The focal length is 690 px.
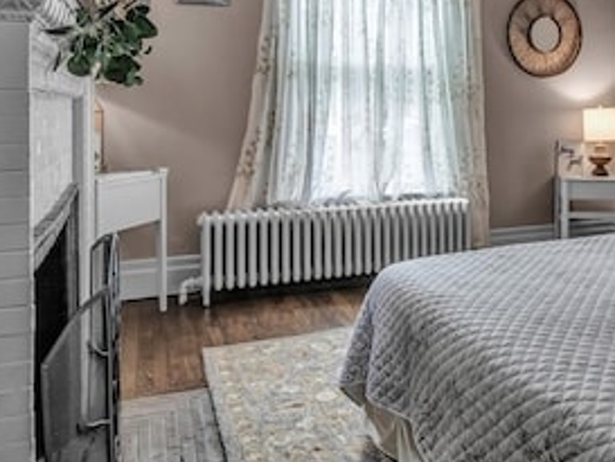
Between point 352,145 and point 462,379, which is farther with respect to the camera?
point 352,145

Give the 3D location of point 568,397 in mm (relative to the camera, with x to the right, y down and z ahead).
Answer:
(443, 283, 1146)

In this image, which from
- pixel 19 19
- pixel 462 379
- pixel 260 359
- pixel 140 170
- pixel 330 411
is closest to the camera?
pixel 19 19

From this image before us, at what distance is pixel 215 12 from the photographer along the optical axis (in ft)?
12.9

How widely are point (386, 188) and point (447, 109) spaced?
63 cm

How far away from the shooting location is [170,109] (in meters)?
3.97

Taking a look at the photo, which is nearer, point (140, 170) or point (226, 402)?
point (226, 402)

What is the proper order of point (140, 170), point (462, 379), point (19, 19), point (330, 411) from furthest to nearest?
1. point (140, 170)
2. point (330, 411)
3. point (462, 379)
4. point (19, 19)

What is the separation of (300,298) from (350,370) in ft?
6.46

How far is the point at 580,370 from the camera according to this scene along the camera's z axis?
1.23m

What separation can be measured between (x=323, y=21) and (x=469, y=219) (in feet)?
5.08

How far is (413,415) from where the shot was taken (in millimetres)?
1708

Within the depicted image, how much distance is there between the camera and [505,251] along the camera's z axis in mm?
2169

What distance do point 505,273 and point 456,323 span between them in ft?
1.34

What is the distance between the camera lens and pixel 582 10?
4502 millimetres

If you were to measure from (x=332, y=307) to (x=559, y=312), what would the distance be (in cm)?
242

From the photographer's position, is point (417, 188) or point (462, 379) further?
point (417, 188)

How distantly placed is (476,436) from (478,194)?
3155mm

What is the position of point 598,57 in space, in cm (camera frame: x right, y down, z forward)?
(209, -124, 458)

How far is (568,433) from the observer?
1.09 metres

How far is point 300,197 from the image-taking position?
13.5 feet

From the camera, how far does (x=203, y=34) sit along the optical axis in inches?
155

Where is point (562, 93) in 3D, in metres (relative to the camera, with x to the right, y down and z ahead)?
(1.79, -0.96, 4.56)
